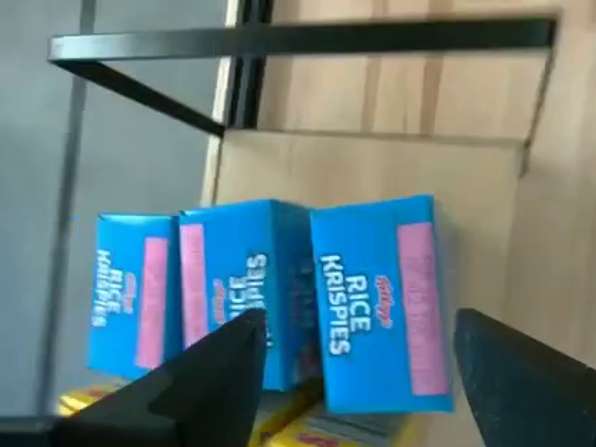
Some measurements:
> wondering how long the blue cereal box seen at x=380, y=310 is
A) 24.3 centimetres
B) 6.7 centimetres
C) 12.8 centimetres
B) 6.7 centimetres
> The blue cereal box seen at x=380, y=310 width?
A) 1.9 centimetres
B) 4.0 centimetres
B) 4.0 centimetres
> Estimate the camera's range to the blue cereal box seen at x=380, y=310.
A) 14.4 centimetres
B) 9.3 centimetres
A) 14.4 centimetres
